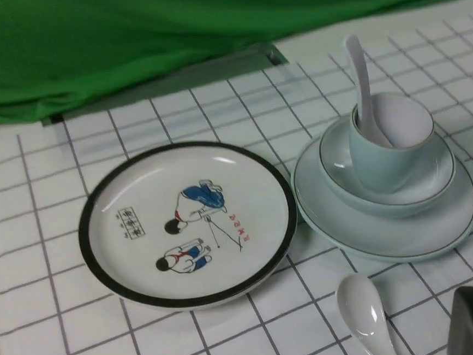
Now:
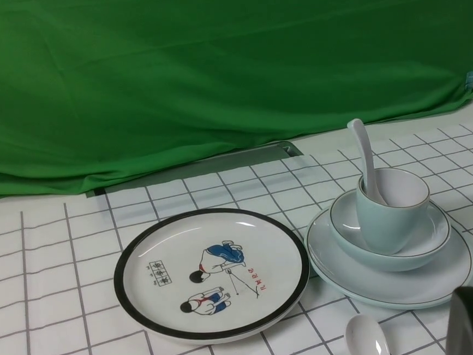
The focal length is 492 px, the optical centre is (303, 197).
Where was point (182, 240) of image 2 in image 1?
[154, 181]
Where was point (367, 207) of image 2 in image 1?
[363, 146]
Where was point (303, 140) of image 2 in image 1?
[288, 41]
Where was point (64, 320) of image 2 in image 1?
[29, 282]
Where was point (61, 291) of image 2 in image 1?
[23, 247]
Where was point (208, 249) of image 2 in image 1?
[183, 192]
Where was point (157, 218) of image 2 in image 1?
[125, 152]
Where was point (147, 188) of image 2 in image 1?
[110, 113]
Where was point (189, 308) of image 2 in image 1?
[166, 266]
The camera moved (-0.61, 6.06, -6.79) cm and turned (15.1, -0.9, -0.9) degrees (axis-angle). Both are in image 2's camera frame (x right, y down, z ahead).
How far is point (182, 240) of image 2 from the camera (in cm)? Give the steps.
Same point in image 1: (154, 181)
Lens distortion: small
With the camera's turn undone = (154, 181) rotated by (-15.1, 0.9, 0.9) degrees = (158, 310)
Shift in y = 310 - 240 = 70 px
Pixels from centre = 310 - 197 = 113 px
Depth = (focal length * move down - pixels from centre * move ahead) / shift = (492 * 6.06 - 113 * (-6.79)) / 70 = (2981.52 - (-767.27)) / 70 = 3748.79 / 70 = 53.6 cm
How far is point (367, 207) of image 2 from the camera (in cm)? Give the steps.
Same point in image 1: (363, 146)
Lens distortion: small
With the camera's turn undone = (363, 146) rotated by (-15.1, 0.9, 0.9) degrees = (371, 278)
Shift in y = 278 - 207 = 71 px
Pixels from centre = 278 - 197 = 81 px
Depth = (focal length * move down - pixels from centre * move ahead) / shift = (492 * 6.06 - 81 * (-6.79)) / 71 = (2981.52 - (-549.99)) / 71 = 3531.51 / 71 = 49.7 cm
